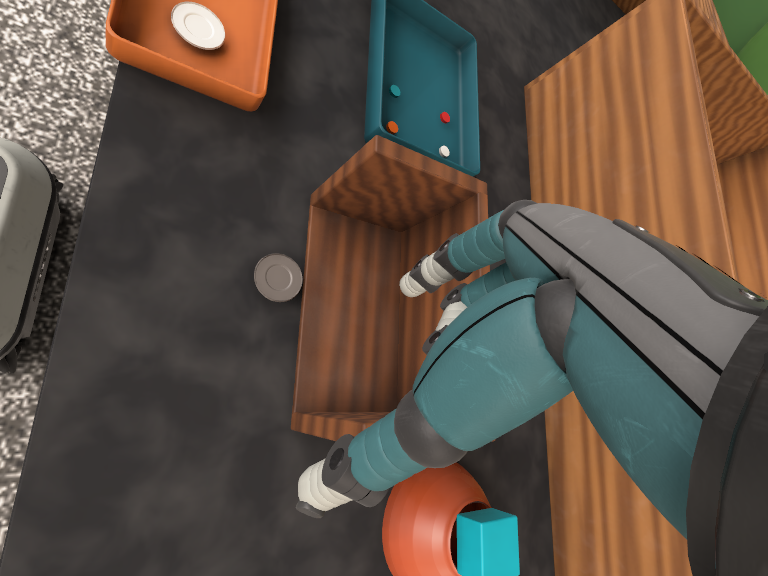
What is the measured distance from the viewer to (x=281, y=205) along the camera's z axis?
37.7cm

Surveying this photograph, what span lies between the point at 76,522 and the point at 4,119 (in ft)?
3.447

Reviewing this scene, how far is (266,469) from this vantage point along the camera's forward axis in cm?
32.6

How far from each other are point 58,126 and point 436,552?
1180 millimetres

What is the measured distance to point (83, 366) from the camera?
27.3cm

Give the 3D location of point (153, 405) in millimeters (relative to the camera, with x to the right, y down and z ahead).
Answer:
(-166, 85, 291)

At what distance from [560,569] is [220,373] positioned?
461 millimetres

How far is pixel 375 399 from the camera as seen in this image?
0.387 m

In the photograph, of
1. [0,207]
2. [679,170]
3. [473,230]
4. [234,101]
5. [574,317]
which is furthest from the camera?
[0,207]

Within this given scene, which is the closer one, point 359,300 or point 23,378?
point 359,300

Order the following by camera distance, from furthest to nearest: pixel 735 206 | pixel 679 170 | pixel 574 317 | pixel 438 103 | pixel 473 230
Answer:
pixel 735 206
pixel 438 103
pixel 679 170
pixel 473 230
pixel 574 317

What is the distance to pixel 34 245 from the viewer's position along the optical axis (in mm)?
735

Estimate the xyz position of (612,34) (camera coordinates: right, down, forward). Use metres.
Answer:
(0.306, -0.340, 0.541)

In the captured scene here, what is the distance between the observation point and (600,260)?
0.238 feet

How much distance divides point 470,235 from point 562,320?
0.219 ft

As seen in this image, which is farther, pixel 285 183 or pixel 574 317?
pixel 285 183

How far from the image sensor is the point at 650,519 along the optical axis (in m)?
0.413

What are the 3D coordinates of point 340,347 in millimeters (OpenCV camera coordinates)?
(-41, 56, 377)

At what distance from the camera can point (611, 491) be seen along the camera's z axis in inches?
17.65

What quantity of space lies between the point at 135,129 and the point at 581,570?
2.071ft

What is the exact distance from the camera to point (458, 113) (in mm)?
543

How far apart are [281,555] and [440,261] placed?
0.297 m

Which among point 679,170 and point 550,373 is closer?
point 550,373
